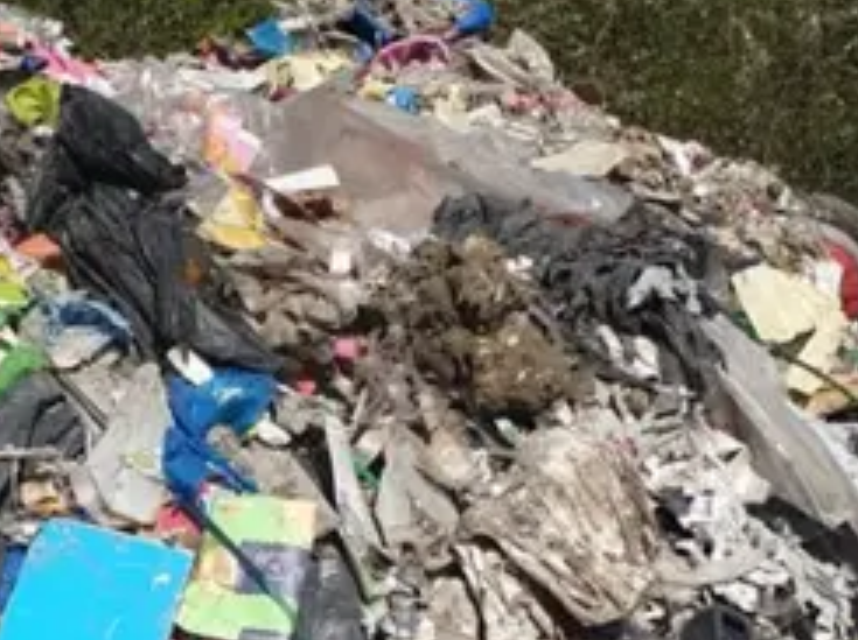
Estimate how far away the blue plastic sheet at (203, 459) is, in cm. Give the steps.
Edges: (219, 366), (219, 485)
True size ≈ 26.8 cm
Size in pixels = 485 − 366 = 119 px
Focal length ≈ 1840 px
Depth = focal length × true size ÷ size in pixels = 1840 × 26.8 ÷ 119 = 414.4 cm
